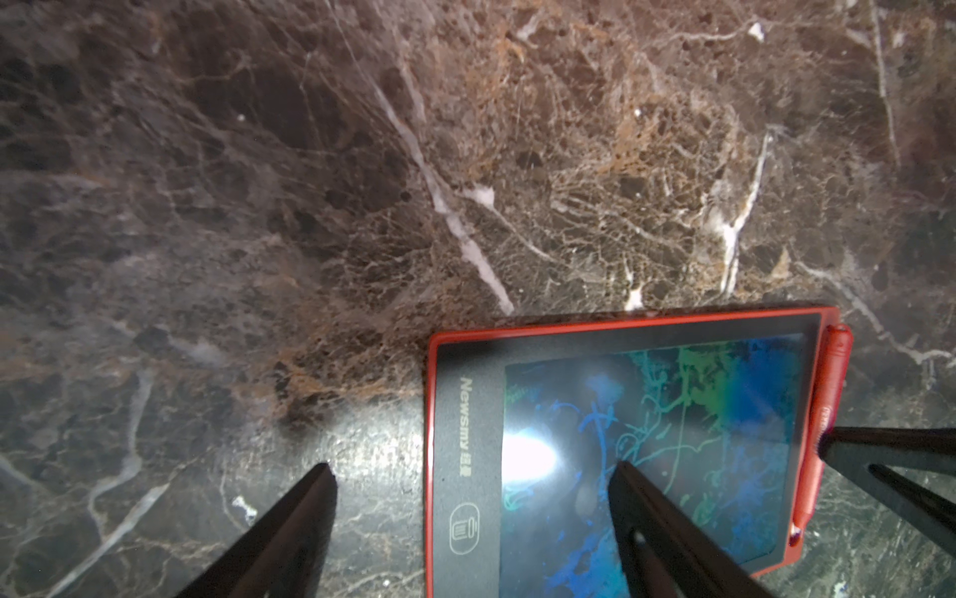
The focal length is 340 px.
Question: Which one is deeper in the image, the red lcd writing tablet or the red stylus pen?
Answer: the red stylus pen

